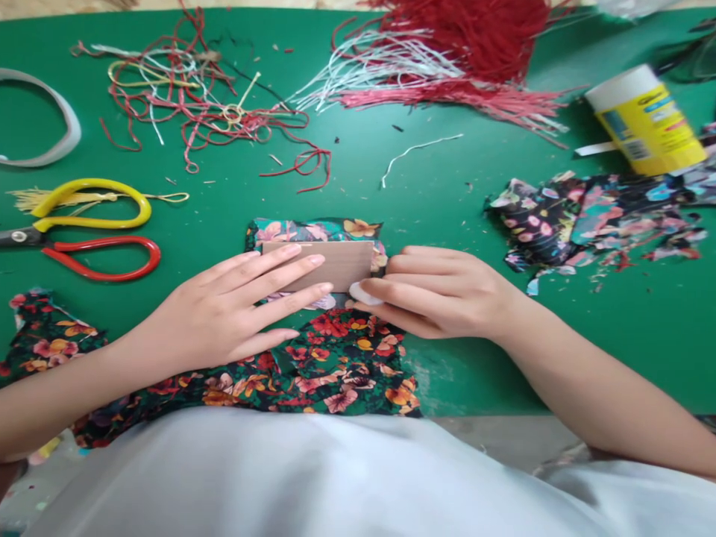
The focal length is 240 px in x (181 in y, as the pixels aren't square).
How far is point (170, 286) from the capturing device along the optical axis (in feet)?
0.52

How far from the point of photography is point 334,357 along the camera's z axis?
0.690 feet

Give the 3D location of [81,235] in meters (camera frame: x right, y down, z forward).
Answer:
(-0.206, -0.034, 0.122)

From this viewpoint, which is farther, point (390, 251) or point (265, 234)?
point (390, 251)

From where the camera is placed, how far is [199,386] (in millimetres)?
183

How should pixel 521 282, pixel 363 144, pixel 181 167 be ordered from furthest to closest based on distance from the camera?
pixel 521 282
pixel 363 144
pixel 181 167

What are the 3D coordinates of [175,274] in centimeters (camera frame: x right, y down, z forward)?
(-14.4, 0.7, 15.8)

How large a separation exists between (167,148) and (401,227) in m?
0.19

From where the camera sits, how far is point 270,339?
0.18 meters

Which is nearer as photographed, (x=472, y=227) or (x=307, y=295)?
(x=307, y=295)

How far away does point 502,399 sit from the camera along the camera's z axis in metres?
0.30

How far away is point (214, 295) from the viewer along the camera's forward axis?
14.4 centimetres

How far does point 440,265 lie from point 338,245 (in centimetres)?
6.9

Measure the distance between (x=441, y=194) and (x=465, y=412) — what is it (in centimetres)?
27.5

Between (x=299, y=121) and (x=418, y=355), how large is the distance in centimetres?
27.2

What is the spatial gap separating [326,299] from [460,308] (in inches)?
3.46

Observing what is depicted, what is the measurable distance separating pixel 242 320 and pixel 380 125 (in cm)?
20.8

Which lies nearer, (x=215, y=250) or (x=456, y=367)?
(x=215, y=250)

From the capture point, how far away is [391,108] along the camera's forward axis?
0.19 metres

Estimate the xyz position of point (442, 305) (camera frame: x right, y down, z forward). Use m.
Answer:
(0.045, 0.029, 0.166)

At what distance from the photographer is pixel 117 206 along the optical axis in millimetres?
130

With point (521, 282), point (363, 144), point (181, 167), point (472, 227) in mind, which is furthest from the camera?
point (521, 282)

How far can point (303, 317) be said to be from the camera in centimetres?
20.6
